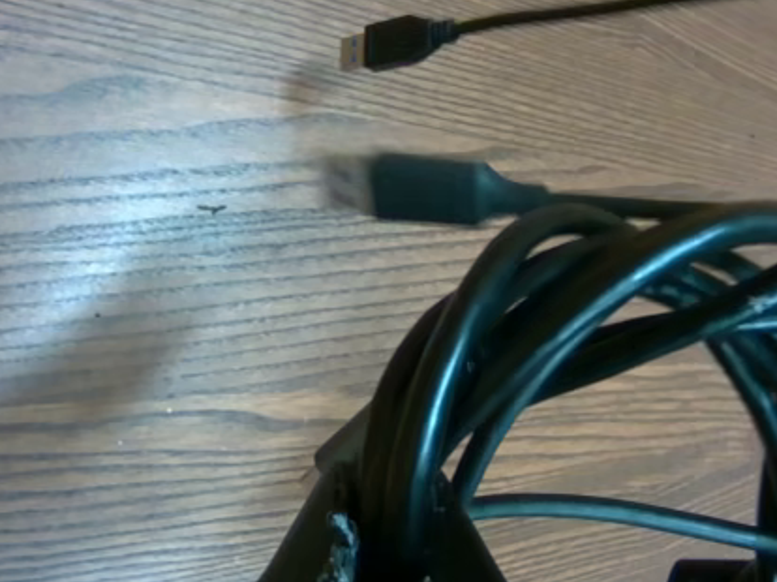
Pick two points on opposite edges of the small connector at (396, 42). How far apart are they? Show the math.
Physical span ≈ 2.1 cm
Opposite edges: (391, 19), (402, 64)
Span in pixels = sqrt((402 - 391)^2 + (64 - 19)^2) = 46 px
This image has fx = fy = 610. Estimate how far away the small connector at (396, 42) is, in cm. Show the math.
Depth = focal length * physical span / span in pixels = 610 * 2.1 / 46 = 27.8 cm
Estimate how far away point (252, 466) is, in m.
0.240
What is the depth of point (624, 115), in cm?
37.4
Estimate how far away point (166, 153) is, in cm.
22.8
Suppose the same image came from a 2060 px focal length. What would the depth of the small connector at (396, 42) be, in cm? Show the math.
Depth = focal length * physical span / span in pixels = 2060 * 2.1 / 46 = 94.0 cm
